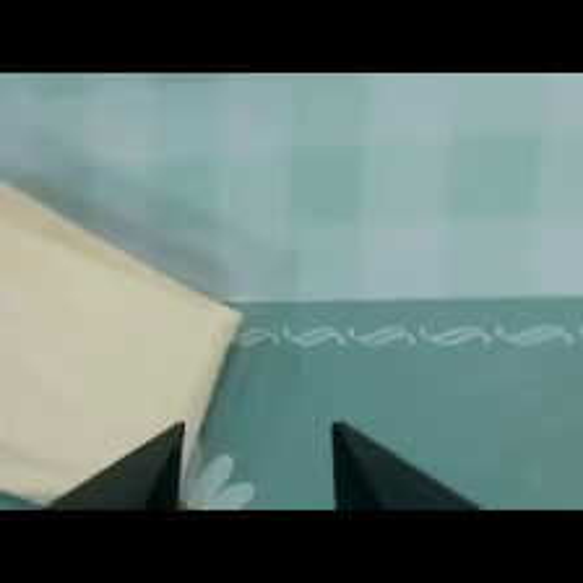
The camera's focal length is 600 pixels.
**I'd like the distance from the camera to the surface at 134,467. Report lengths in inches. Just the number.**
6.0

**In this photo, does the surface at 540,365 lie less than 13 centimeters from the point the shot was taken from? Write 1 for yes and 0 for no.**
0

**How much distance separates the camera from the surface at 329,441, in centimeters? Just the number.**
31.6

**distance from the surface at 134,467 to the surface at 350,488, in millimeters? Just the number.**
63

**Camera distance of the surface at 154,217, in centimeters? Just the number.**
34.5

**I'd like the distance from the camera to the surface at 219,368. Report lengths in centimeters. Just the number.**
33.6

